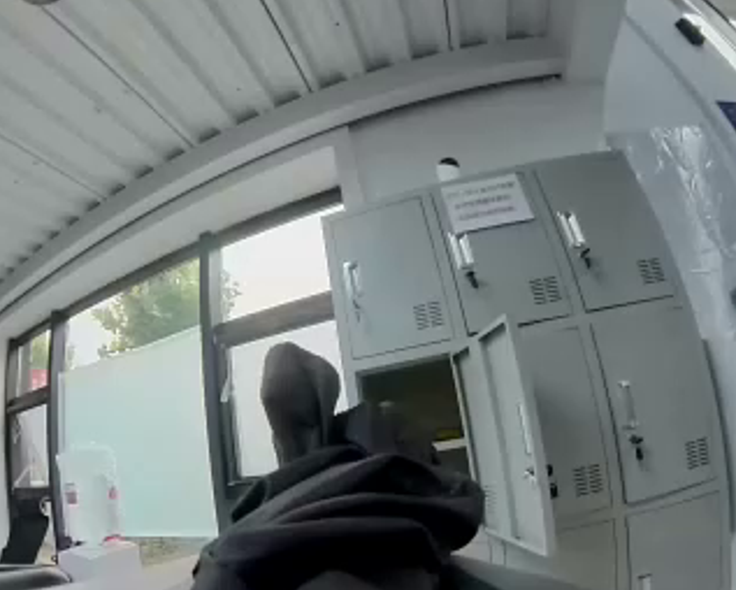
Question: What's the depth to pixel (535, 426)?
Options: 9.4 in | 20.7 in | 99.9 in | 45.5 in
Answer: 20.7 in

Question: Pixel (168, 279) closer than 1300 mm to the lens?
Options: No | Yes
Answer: No

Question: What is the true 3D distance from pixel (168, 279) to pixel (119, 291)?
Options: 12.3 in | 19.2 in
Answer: 19.2 in

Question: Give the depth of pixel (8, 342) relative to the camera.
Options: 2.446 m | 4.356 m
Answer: 2.446 m

